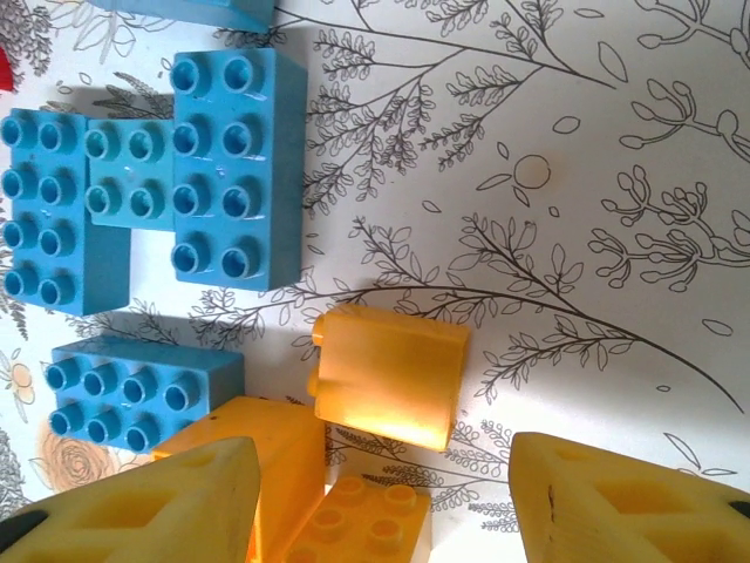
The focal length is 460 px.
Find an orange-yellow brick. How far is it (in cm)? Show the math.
Location: (387, 375)
Edges: (319, 362), (459, 390)
Span in the image = √((459 - 319)² + (390 - 362)²) = 143 px
Actual span ≈ 3.9 cm
Distance from the camera = focal length × actual span / span in the image = 460 × 3.9 / 143 = 12.5 cm
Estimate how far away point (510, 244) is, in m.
0.123
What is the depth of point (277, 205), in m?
0.125
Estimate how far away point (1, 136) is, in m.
0.141
